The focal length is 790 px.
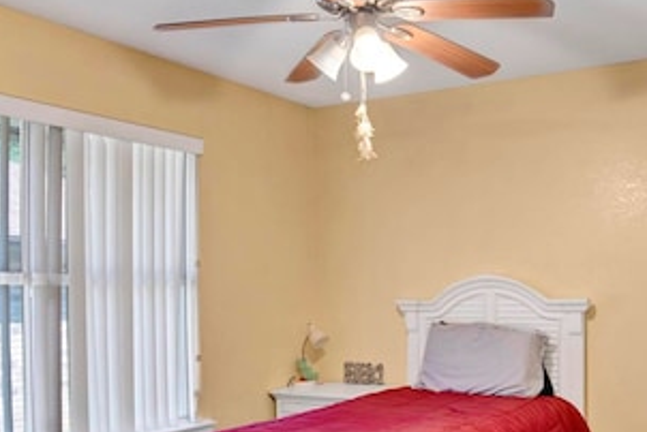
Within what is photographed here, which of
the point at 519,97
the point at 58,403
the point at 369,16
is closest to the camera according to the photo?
the point at 369,16

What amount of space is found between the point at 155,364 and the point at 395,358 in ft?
4.90

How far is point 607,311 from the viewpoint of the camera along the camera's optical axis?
4006 mm

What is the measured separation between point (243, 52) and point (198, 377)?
1685mm

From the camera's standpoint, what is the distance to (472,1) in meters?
2.42

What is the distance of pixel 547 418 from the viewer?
3585 mm

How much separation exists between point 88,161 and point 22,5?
2.27 ft

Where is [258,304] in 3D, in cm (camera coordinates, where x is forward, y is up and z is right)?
(463, -52, -37)

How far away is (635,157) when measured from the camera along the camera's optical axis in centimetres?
400

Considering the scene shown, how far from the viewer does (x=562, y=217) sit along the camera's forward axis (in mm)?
4207

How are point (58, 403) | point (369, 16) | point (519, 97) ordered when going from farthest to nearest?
point (519, 97)
point (58, 403)
point (369, 16)

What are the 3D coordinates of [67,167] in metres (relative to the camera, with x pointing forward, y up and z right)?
(3.67, 0.20, -1.12)

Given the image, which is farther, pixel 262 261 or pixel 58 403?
pixel 262 261

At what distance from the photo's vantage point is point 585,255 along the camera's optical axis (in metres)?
4.11

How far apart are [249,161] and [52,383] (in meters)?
1.74

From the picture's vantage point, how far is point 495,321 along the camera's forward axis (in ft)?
14.2

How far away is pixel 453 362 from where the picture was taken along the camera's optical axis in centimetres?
413

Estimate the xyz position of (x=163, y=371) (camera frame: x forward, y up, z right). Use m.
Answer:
(4.03, -0.79, -0.80)

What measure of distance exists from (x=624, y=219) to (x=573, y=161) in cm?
43

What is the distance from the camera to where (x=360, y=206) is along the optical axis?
5.00 metres

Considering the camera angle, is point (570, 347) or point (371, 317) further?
point (371, 317)

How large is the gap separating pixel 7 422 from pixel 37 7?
172 centimetres
